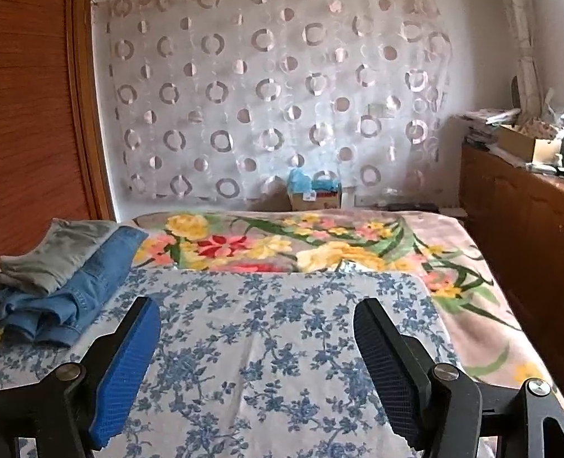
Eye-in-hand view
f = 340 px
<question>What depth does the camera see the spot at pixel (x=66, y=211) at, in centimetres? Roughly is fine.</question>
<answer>Around 115 cm.</answer>
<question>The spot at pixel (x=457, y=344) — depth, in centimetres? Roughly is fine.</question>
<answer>Around 72 cm.</answer>
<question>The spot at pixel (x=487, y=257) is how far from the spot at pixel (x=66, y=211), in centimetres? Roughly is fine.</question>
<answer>Around 203 cm.</answer>
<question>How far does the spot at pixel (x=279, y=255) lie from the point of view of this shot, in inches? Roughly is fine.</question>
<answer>Around 46 in.</answer>
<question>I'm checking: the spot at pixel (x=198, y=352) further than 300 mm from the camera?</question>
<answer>Yes.</answer>
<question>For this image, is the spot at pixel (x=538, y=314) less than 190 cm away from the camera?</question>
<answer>Yes.</answer>
